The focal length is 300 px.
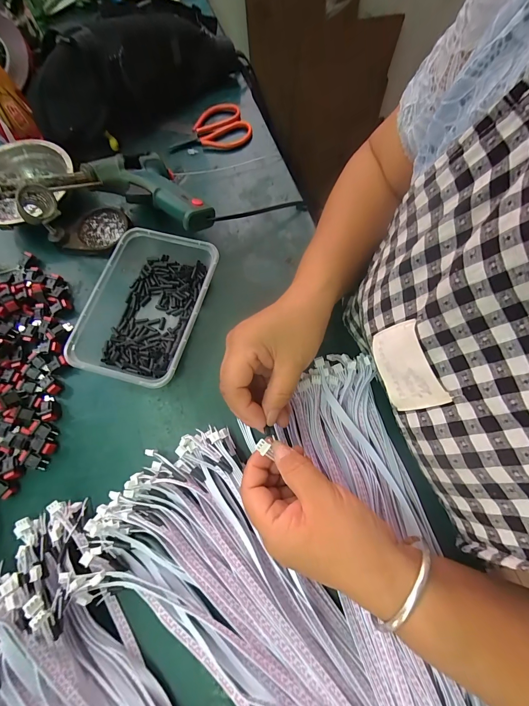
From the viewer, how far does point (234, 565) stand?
24.2 centimetres

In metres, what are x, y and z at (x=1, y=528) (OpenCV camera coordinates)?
(-0.242, 0.161, 0.277)

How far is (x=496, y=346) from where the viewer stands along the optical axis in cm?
16.9

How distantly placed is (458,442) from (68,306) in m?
0.393

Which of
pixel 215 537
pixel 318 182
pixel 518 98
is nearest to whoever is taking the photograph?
pixel 518 98

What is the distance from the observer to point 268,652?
0.743ft

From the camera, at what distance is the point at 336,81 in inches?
26.83

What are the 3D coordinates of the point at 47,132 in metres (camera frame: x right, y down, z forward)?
(-0.268, -0.272, 0.373)

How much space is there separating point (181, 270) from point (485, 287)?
0.288 meters

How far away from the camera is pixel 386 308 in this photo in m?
0.214

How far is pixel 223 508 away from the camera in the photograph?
0.265 m

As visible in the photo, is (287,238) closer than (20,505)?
No

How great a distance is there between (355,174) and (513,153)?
164mm

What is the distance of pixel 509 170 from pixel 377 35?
2.429 feet

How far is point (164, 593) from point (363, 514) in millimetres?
180

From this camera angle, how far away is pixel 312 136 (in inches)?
31.38

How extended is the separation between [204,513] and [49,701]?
15.0 cm

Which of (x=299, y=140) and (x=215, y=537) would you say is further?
(x=299, y=140)

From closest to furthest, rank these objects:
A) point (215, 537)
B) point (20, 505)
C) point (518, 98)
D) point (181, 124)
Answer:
1. point (518, 98)
2. point (215, 537)
3. point (20, 505)
4. point (181, 124)

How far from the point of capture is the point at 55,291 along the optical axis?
345 mm

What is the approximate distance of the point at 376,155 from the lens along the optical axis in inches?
11.27

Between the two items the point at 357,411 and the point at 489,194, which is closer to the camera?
the point at 489,194

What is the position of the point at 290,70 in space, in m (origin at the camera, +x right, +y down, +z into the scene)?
(0.071, -0.759, 0.809)
